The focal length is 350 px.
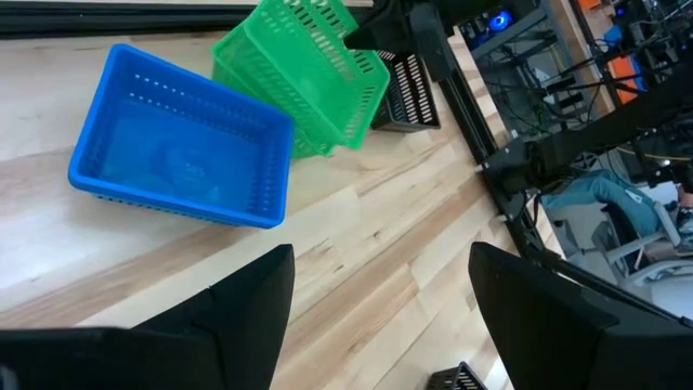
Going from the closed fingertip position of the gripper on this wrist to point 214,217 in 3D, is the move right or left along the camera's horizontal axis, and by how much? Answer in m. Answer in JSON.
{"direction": "left", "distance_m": 0.121}

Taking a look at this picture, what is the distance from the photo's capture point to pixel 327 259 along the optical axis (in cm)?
41.5

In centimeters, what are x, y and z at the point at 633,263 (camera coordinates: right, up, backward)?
(192.2, -44.1, -234.8)

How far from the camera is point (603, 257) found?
102.73 inches

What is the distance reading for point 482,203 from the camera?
2.212 feet

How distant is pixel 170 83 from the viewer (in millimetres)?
294

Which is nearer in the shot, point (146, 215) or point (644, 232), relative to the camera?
point (146, 215)

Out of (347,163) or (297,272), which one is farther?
(347,163)

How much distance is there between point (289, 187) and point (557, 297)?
36.1 cm

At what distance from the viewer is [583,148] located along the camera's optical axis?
0.554 m

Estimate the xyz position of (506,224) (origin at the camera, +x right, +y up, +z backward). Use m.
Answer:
(0.317, -0.053, -0.709)

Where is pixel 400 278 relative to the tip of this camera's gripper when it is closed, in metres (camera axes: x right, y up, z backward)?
(0.059, -0.091, -0.371)

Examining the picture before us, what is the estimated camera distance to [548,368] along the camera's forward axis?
0.070 meters

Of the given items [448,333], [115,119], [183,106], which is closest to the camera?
[115,119]

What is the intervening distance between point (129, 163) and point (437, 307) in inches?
16.88

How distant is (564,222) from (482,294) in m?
3.656

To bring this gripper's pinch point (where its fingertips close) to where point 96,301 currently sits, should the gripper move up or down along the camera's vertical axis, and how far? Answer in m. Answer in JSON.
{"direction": "down", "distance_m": 0.061}

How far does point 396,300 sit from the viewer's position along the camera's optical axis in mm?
467

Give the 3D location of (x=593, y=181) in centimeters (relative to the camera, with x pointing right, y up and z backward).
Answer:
(183.5, 12.9, -261.3)

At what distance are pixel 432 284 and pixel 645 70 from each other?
1.762 metres

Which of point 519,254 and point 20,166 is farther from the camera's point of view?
point 519,254

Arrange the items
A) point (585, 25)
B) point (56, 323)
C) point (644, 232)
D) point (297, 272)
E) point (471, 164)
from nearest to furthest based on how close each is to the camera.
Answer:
point (56, 323) → point (297, 272) → point (471, 164) → point (585, 25) → point (644, 232)

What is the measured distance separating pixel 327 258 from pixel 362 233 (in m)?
0.066

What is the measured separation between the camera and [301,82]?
428 millimetres

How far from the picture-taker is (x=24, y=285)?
0.810 feet

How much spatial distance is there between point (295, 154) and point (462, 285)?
13.71 inches

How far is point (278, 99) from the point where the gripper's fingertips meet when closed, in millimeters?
264
